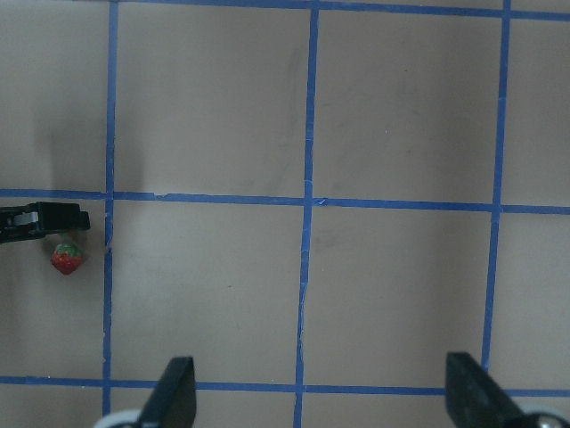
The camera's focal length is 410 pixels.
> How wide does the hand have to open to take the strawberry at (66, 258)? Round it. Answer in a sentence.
The physical width of the strawberry at (66, 258) comes out to 3 cm.
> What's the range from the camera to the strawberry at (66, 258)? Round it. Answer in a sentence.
The distance from the camera to the strawberry at (66, 258) is 48 cm.
